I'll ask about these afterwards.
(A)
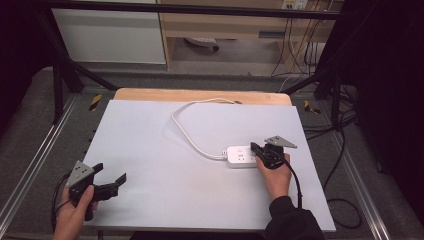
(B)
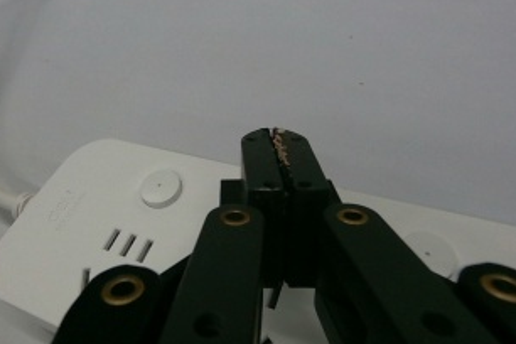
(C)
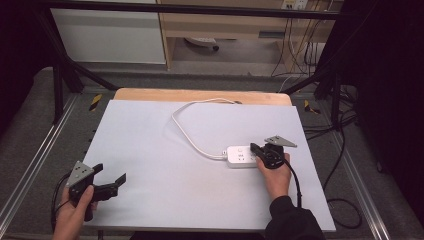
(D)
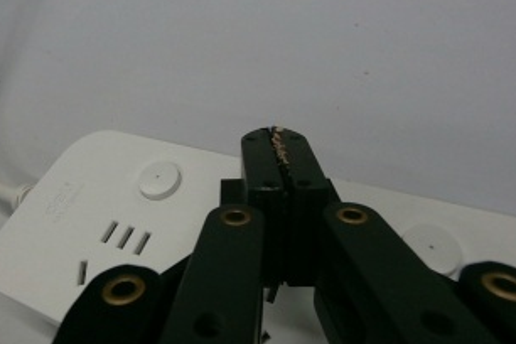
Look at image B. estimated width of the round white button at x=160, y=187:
15 mm
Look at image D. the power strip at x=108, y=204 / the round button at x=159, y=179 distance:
19 mm
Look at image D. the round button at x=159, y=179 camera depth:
128 mm
